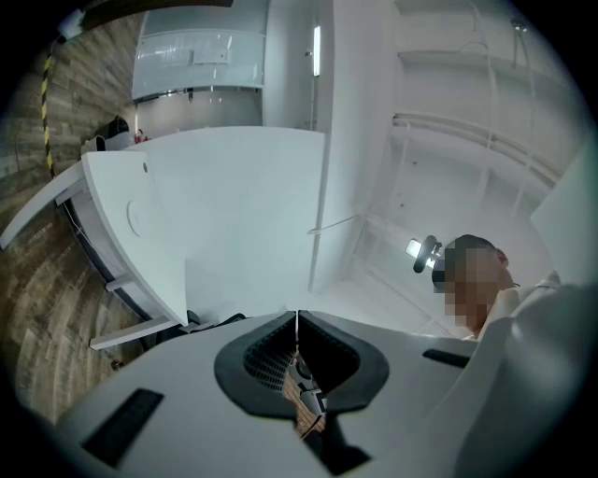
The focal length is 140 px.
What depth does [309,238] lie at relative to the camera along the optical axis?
177.0 cm

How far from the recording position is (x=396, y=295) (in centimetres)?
215.2

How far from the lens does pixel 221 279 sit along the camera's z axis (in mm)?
1280

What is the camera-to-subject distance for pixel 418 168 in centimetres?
160.9

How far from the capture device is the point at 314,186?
142.5cm

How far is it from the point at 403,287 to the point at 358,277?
88.5 cm

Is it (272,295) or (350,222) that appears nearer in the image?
(272,295)

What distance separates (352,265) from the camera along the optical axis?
2746 mm

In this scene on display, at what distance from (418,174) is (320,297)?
2654 millimetres

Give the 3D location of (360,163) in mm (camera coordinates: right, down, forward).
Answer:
(780, -968, 1605)

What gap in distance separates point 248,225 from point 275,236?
0.327 metres

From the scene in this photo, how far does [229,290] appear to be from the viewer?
139.4cm

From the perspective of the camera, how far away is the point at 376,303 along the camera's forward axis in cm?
247.2

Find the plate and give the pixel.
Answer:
[136,217]

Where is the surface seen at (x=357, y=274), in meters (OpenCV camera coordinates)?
(1.179, 0.717, 2.704)

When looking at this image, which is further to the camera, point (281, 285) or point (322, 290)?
point (322, 290)

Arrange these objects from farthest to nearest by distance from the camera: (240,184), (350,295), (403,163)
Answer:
(350,295) → (403,163) → (240,184)

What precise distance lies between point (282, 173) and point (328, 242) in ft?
3.781
